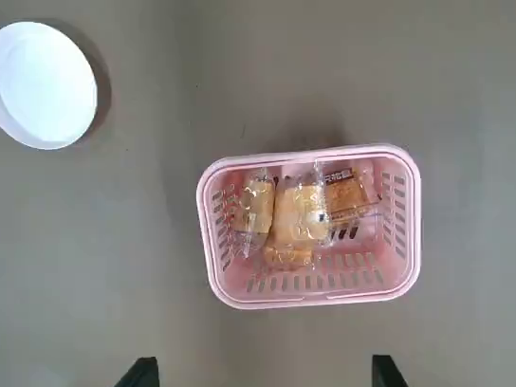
[request] What's the pink basket's width? (in meters) Answer in JSON.
[reply] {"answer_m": 0.265}
[request] The pink basket — depth? (in meters) Answer in JSON.
[reply] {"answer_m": 0.543}
